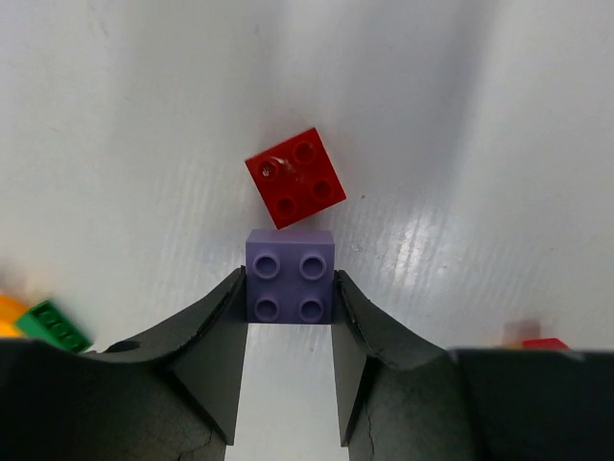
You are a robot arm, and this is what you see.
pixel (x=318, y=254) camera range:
12.9 centimetres
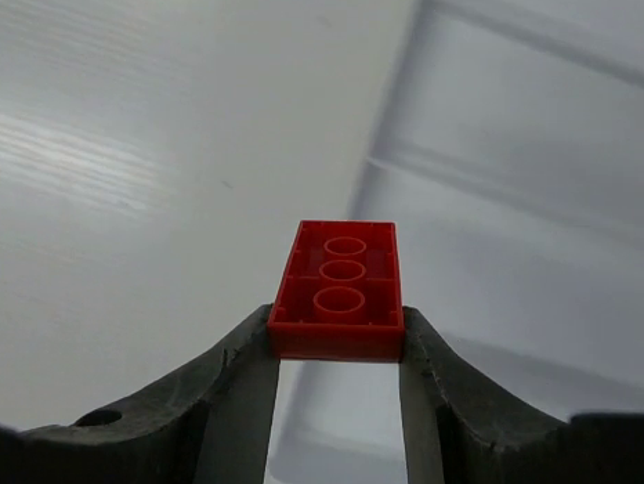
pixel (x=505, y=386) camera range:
33.1 centimetres
